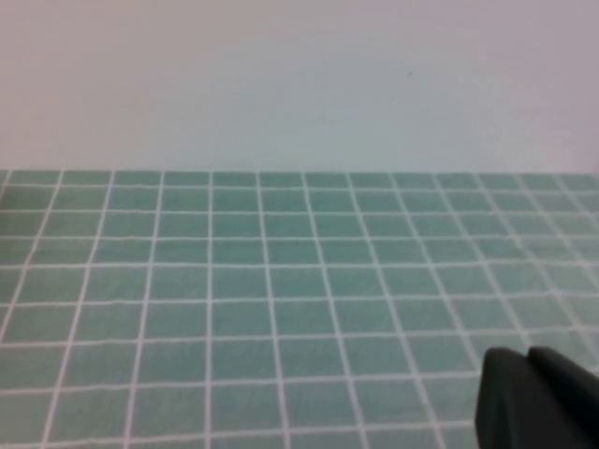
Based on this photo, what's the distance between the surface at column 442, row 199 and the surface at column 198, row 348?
About 11.0 inches
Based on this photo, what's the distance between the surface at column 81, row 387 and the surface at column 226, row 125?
About 9.9 inches
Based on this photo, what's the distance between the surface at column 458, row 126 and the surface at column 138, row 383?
About 14.2 inches
